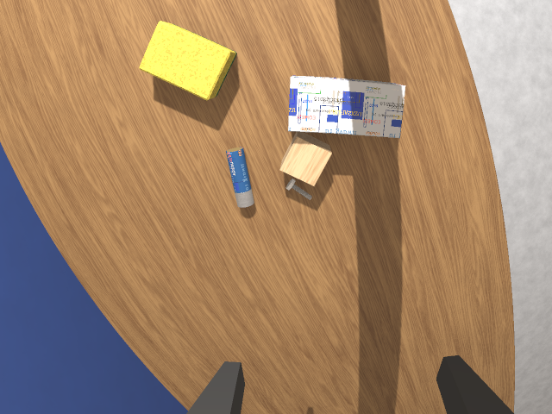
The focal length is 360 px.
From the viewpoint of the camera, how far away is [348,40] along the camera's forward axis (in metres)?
0.37

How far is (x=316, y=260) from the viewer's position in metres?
0.48

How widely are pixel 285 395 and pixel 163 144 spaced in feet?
1.57

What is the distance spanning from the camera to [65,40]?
1.262 feet

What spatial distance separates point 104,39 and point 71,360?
522 millimetres

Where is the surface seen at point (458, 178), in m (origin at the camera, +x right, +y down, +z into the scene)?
(0.233, -0.037, 0.420)

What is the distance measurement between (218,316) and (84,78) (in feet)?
1.28

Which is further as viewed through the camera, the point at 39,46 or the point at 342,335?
the point at 342,335

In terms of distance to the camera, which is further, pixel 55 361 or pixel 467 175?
pixel 55 361

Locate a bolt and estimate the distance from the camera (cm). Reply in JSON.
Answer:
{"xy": [297, 189], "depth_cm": 43.2}

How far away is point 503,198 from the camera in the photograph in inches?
51.89

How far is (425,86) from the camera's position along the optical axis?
0.38m

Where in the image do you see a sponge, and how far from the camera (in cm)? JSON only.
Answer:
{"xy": [187, 60], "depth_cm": 35.2}

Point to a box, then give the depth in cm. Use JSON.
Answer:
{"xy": [345, 106], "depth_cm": 34.4}

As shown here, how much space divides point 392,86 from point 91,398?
0.68 meters

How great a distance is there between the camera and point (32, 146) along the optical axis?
17.49 inches

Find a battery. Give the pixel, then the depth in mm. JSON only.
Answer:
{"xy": [240, 177], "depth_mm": 419}

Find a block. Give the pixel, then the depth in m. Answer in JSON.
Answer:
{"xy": [305, 158], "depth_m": 0.383}

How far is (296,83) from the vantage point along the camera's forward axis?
339 mm

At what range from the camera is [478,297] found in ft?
1.61

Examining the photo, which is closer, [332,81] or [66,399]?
[332,81]

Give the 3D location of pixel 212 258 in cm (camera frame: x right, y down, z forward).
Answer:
(-8.8, 7.1, 49.0)
